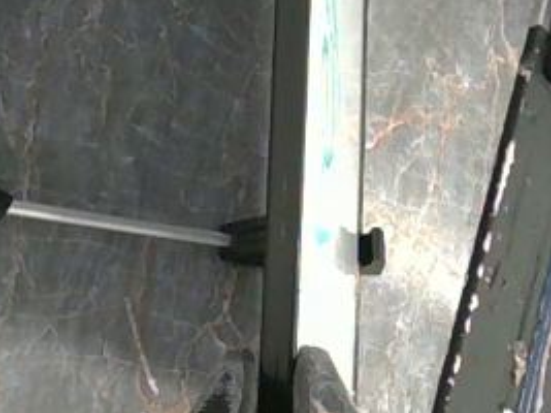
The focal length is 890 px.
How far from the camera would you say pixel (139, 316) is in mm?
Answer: 304 millimetres.
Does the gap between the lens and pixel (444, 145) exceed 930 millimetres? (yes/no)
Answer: No.
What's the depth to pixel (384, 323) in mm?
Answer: 390 millimetres.
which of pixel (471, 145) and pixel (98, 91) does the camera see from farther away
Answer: Pixel (471, 145).
